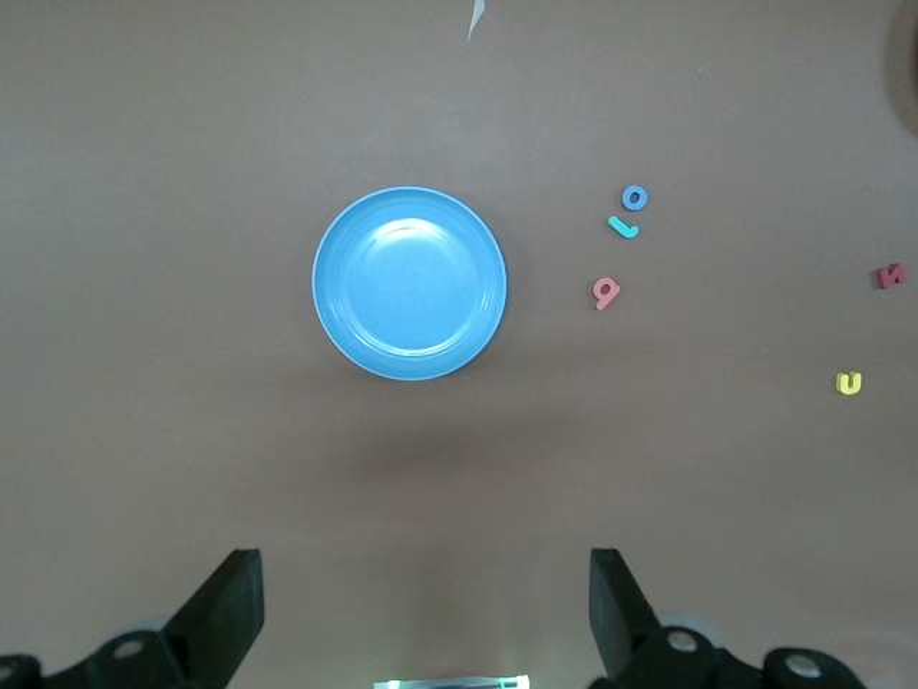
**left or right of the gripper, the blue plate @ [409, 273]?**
left

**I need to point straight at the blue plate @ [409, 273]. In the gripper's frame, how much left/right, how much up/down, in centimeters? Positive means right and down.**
-4.7, -10.6

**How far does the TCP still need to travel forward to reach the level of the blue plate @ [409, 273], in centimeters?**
43.0

